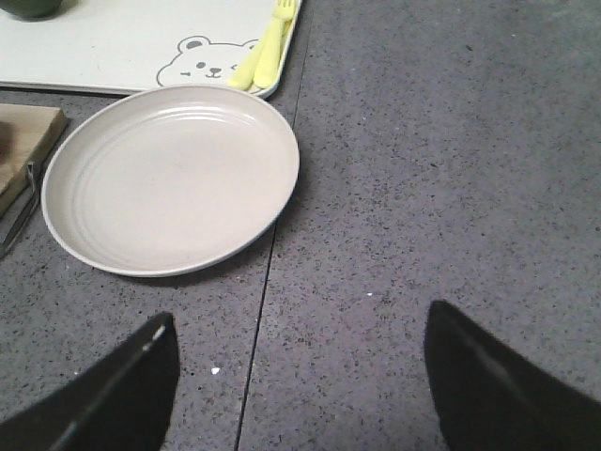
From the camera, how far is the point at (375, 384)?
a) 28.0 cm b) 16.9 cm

a

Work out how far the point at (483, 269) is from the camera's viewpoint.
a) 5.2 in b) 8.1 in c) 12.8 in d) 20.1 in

c

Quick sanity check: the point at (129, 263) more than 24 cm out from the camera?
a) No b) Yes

b

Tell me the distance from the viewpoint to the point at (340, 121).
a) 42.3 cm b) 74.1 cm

a

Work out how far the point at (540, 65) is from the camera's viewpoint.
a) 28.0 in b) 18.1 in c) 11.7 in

b

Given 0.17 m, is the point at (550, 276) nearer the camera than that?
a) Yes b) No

b

